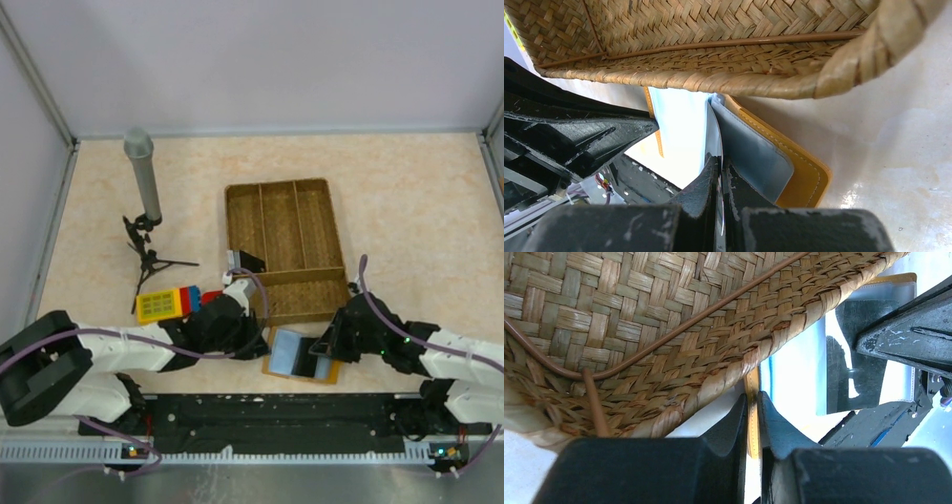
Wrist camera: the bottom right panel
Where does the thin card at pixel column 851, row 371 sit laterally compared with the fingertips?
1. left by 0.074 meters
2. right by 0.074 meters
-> 2. right by 0.074 meters
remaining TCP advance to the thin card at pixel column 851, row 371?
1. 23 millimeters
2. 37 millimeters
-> 2. 37 millimeters
